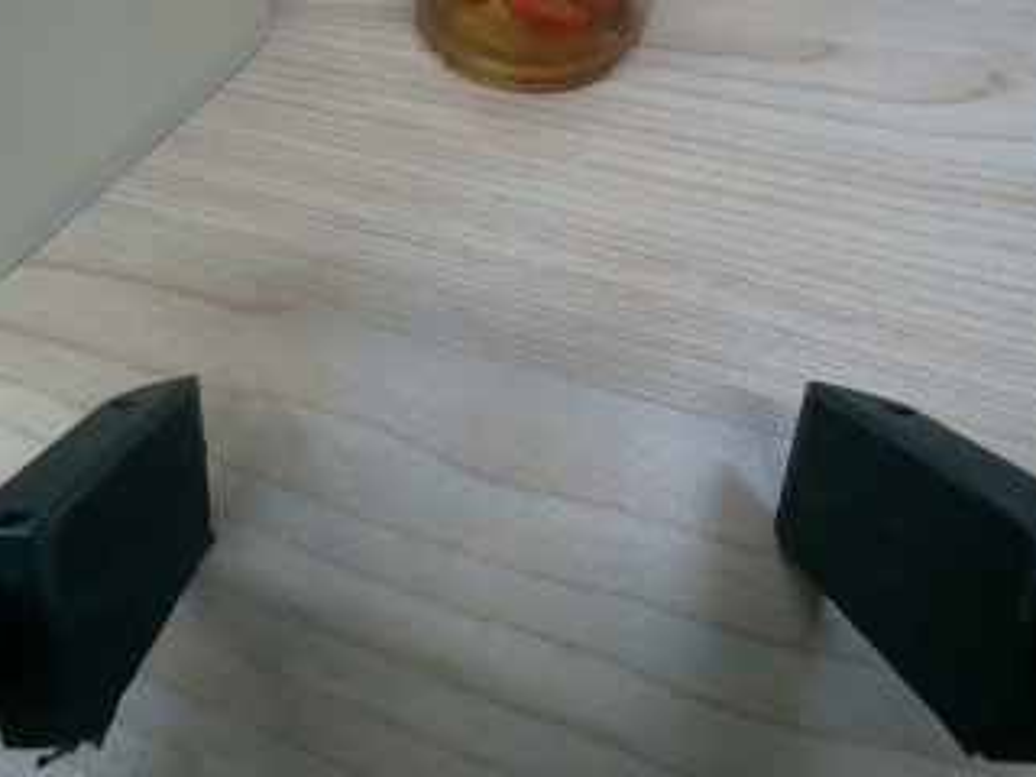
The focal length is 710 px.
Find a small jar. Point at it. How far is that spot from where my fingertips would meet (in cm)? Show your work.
Where the fingertips would meet: pixel (478, 429), depth ≈ 11.2 cm
Small jar: pixel (522, 43), depth ≈ 13.4 cm
Forward = object depth - fingertip depth = 13.4 - 11.2 = 2.2 cm
Right of the fingertips ≈ 1.0 cm
Down from the fingertips ≈ -7.2 cm
Distance = √(forward² + right² + down²) = √(2.2² + 1.0² + (-7.2)²) = 7.6 cm
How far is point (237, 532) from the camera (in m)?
0.101
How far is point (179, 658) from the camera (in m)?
0.093
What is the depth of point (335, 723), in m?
0.090
